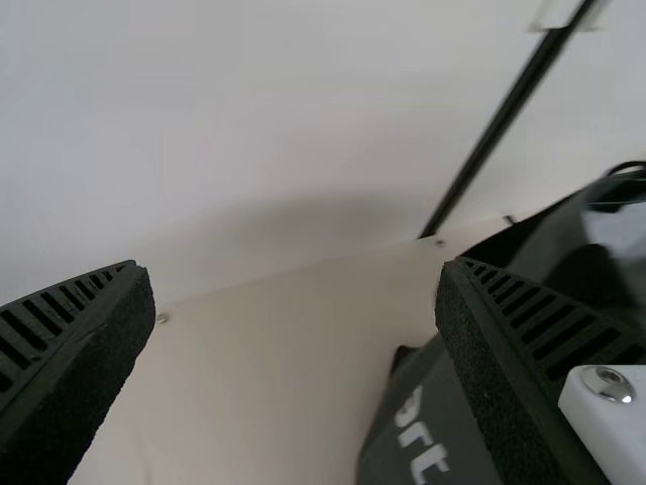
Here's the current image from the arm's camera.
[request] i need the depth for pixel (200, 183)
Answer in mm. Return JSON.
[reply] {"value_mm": 389}
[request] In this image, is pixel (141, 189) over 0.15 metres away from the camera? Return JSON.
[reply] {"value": true}
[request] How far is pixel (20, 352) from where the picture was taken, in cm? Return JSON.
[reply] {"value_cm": 7.5}
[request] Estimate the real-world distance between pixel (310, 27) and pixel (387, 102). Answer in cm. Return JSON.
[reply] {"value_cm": 12.3}
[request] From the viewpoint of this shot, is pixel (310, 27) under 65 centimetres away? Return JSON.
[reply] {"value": true}
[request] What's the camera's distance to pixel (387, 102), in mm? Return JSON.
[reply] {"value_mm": 402}
